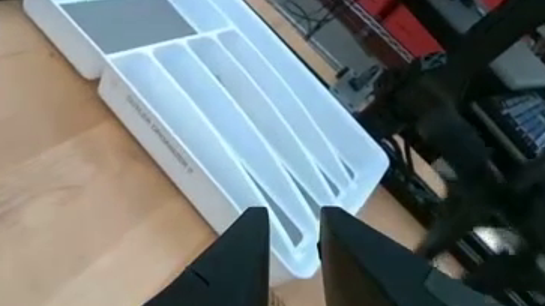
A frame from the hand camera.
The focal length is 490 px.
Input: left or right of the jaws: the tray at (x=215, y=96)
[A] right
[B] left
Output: [B] left
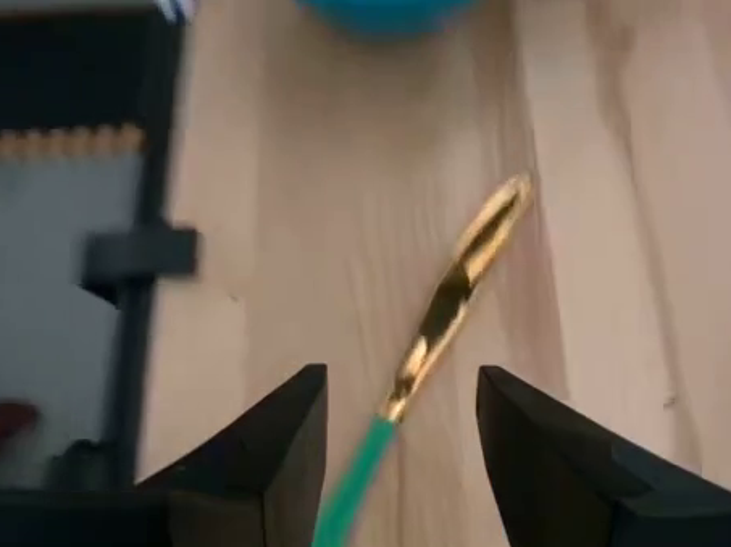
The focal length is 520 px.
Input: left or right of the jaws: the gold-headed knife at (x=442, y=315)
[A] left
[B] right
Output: [B] right
